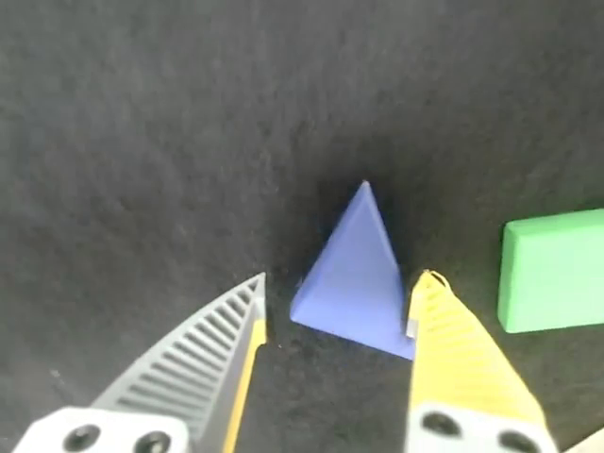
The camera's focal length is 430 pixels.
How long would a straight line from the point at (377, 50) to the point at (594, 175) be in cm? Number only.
6.1
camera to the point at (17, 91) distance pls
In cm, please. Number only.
9.1
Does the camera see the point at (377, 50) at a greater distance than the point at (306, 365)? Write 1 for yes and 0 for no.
0
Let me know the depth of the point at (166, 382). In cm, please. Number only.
8.6
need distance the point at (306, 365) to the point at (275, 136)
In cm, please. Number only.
8.0
